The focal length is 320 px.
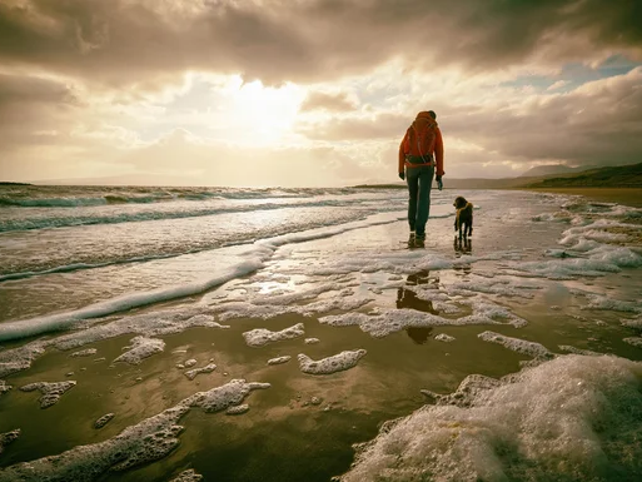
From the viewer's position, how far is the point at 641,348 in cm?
253

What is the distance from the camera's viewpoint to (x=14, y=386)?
2.30 metres

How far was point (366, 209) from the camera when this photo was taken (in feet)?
57.8

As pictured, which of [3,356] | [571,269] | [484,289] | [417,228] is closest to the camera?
[3,356]

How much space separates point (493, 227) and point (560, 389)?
897 cm

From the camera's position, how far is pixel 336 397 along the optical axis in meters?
2.07

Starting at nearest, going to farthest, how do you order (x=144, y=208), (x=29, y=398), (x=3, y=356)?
(x=29, y=398), (x=3, y=356), (x=144, y=208)

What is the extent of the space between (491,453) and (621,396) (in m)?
0.96

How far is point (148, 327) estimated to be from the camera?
3260mm

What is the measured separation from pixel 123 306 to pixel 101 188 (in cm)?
3672

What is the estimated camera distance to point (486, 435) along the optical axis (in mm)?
1611

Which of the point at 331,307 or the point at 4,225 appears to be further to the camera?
the point at 4,225

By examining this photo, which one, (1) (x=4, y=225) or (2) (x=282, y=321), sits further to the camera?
(1) (x=4, y=225)

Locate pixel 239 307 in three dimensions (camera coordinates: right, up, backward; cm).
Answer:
(-96, -78, -376)

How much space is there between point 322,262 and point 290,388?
3824 millimetres

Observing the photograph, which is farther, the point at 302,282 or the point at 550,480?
the point at 302,282

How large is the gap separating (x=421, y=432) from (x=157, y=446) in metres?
1.40

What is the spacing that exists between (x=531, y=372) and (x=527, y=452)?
0.82m

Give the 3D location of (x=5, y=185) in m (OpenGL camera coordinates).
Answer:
(-30.12, 5.24, -29.95)

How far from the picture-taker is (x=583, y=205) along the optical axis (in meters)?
16.3

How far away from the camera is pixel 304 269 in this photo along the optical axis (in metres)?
5.46

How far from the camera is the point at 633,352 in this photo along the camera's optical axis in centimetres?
248

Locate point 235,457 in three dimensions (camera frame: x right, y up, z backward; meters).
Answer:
(-0.43, -1.09, -1.61)
